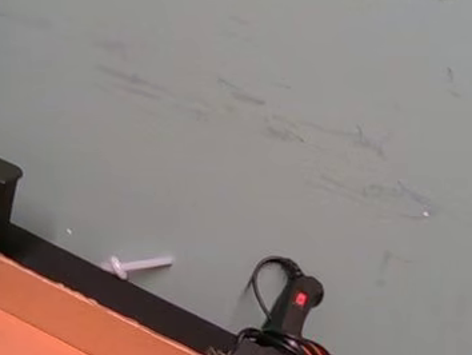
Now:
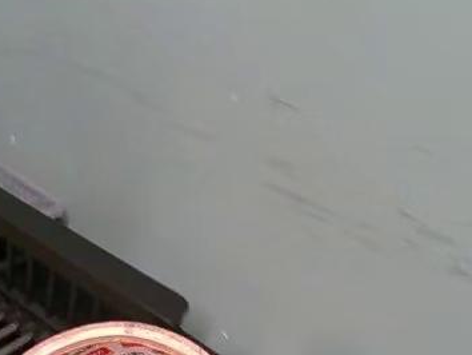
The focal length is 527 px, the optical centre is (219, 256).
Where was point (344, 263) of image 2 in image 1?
[175, 137]
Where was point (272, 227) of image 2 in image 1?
[107, 109]
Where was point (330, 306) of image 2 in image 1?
[165, 182]
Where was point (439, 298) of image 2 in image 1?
[257, 158]
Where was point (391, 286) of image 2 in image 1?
[217, 153]
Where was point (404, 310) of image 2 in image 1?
[230, 175]
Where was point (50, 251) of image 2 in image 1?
out of view
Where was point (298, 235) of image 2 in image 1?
[131, 114]
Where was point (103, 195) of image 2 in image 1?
out of view
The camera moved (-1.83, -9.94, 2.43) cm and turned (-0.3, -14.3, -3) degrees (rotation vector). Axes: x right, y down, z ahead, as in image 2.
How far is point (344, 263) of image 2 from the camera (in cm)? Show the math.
Match in image 1: (175, 137)
Lens distortion: small
Corrected for the turn = (175, 137) rotated by (0.3, 14.3, 3) degrees = (314, 134)
Disparity in y = 134 − 263 = -129 px
Pixels from centre = 134 − 256 = -122 px
Depth = (focal length × move down − pixels from centre × move ahead) / disparity = (527 × (-9.94) − (-122) × 2.43) / (-129) = (-5238.38 − (-296.46)) / (-129) = -4941.92 / (-129) = 38.3 cm
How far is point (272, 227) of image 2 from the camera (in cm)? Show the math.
Match in image 1: (107, 109)
Lens distortion: small
Corrected for the turn = (107, 109) rotated by (0.3, 14.3, 3) degrees = (248, 107)
Disparity in y = 107 − 227 = -120 px
Pixels from centre = 107 − 256 = -149 px
Depth = (focal length × move down − pixels from centre × move ahead) / disparity = (527 × (-9.94) − (-149) × 2.43) / (-120) = (-5238.38 − (-362.07)) / (-120) = -4876.31 / (-120) = 40.6 cm
